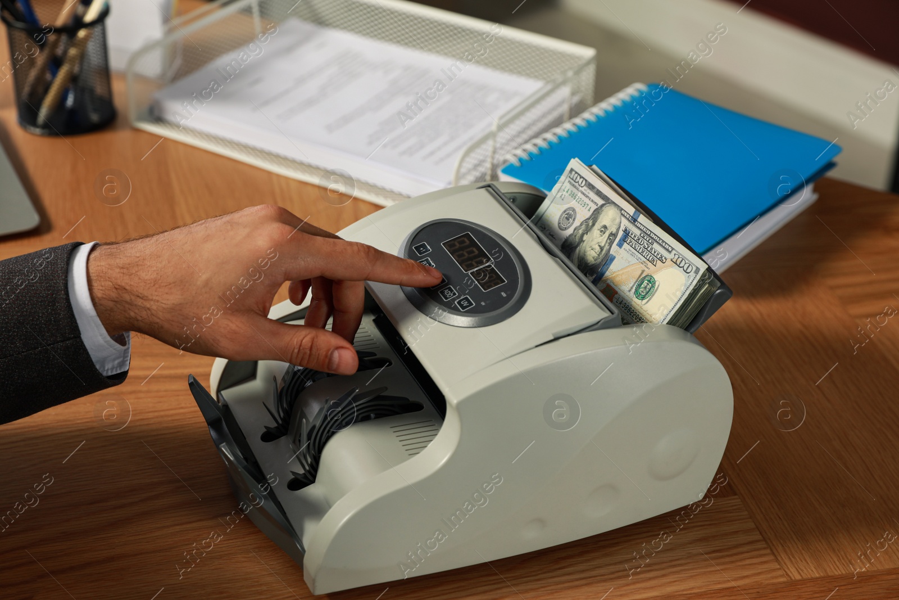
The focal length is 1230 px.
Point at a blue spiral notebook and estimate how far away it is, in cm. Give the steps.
Location: (681, 159)
Edge pixels: (512, 154), (827, 170)
Apparent span = sqrt((827 - 512)^2 + (170 - 154)^2) = 315 px
Actual span ≈ 27.3 cm
Depth = focal length * actual span / apparent span = 1230 * 27.3 / 315 = 106.6 cm
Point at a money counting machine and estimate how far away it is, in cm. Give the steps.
Location: (467, 407)
Edge pixels: (225, 457), (714, 358)
Apparent span = sqrt((714 - 225)^2 + (457 - 358)^2) = 499 px
Actual span ≈ 32.1 cm
Depth = focal length * actual span / apparent span = 1230 * 32.1 / 499 = 79.1 cm
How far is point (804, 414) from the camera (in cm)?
92.4
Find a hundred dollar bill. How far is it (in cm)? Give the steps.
Location: (623, 250)
Edge pixels: (553, 189), (695, 313)
Apparent span = sqrt((695 - 553)^2 + (313 - 189)^2) = 189 px
Actual span ≈ 12.6 cm
Depth = focal length * actual span / apparent span = 1230 * 12.6 / 189 = 82.0 cm
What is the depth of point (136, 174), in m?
1.120
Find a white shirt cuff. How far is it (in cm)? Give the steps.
Location: (90, 321)
Edge pixels: (72, 251), (115, 373)
Apparent span = sqrt((115 - 72)^2 + (373 - 251)^2) = 129 px
Actual span ≈ 8.7 cm
Depth = focal length * actual span / apparent span = 1230 * 8.7 / 129 = 83.0 cm
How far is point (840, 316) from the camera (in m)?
1.008
